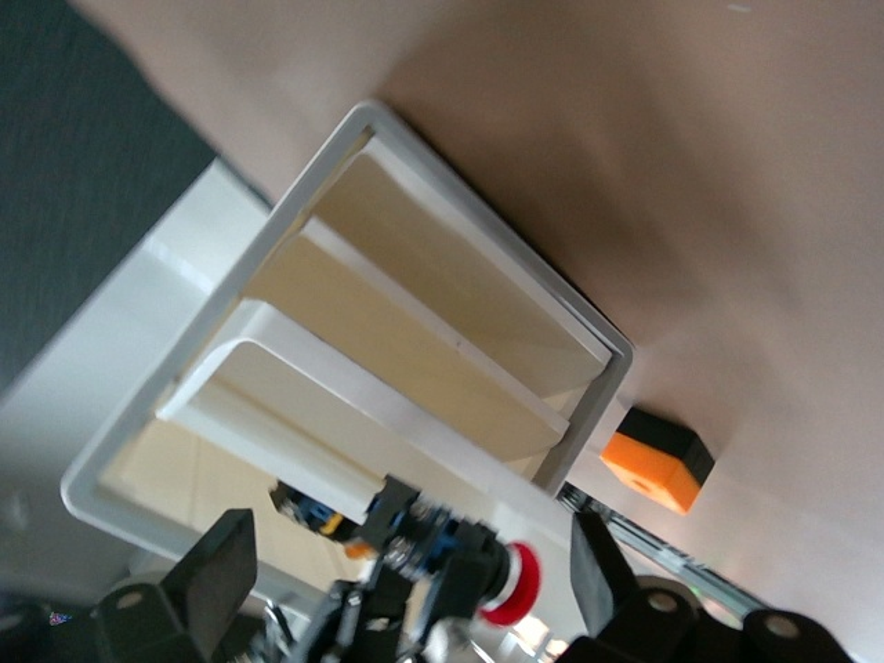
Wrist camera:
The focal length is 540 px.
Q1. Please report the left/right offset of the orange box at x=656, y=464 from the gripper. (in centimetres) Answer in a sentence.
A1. To line the gripper up with the orange box at x=656, y=464, it needs to move 21.5 centimetres to the right.

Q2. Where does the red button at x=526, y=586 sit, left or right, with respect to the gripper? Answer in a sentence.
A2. The lateral correction needed for the red button at x=526, y=586 is to the right.

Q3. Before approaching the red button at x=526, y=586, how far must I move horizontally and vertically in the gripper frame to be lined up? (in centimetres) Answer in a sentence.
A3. The in-plane displacement from the gripper axis to the red button at x=526, y=586 amounts to 5.1 centimetres to the right and 7.3 centimetres down.

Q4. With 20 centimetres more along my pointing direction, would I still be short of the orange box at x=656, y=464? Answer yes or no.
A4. Yes

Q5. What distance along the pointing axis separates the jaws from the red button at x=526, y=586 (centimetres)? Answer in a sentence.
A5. Along the gripper's pointing direction, the red button at x=526, y=586 lies ahead of the fingertips by 10.0 centimetres.

